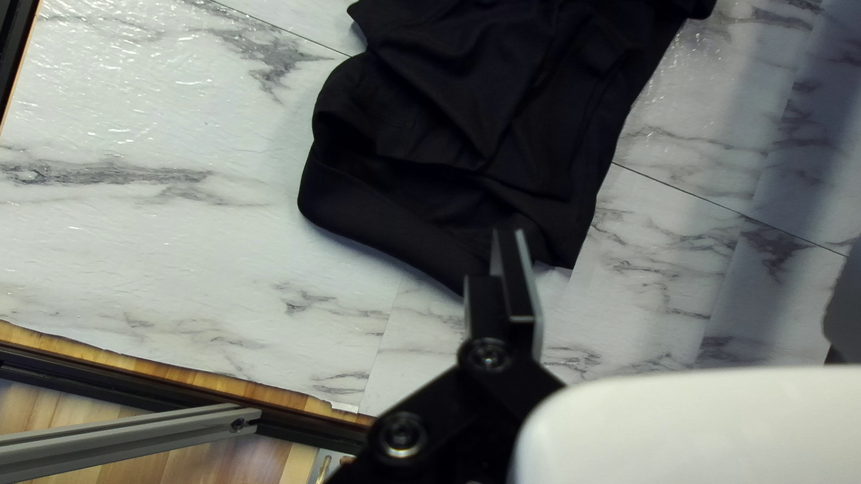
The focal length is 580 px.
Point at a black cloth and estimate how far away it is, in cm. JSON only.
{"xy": [518, 31], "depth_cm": 45.4}
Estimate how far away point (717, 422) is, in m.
0.07
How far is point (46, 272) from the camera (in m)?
0.42
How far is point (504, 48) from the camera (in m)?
0.45
